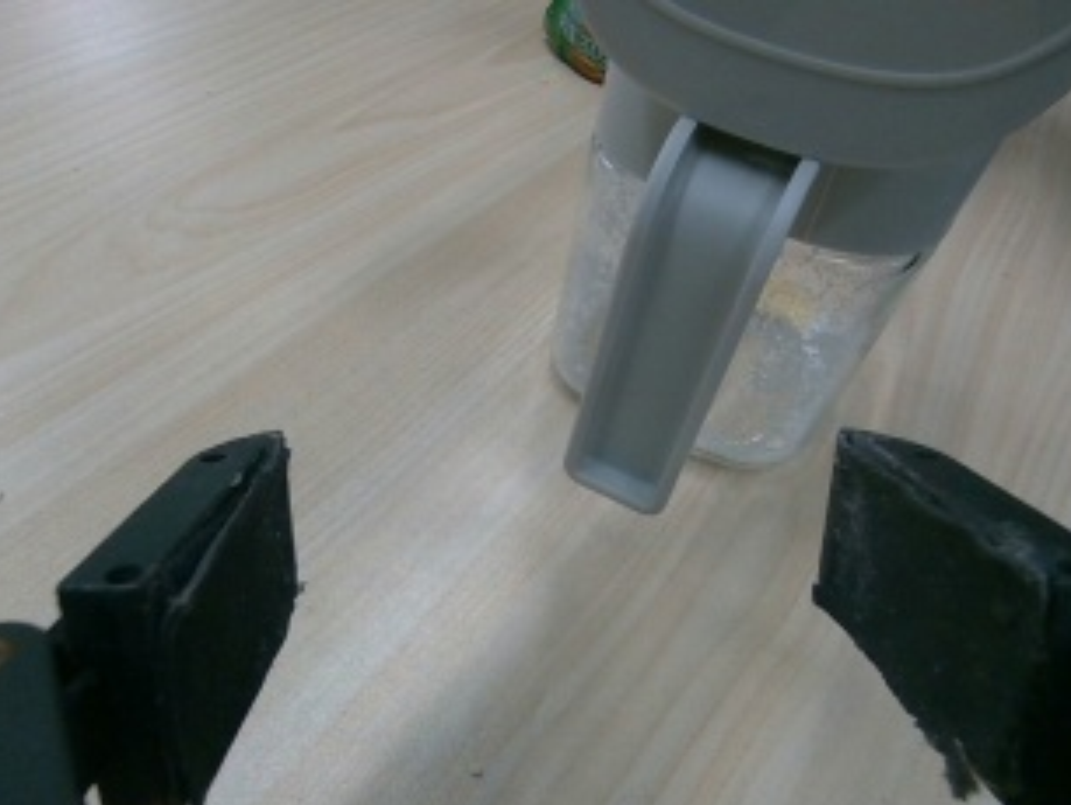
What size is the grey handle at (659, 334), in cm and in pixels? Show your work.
Real size ≈ 6.7 cm
Opposite edges: (591, 485), (746, 144)
Size in the image = √((746 - 591)² + (485 - 144)²) = 375 px
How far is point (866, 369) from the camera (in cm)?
21.8
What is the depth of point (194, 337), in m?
0.20
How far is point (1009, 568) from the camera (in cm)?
6.9
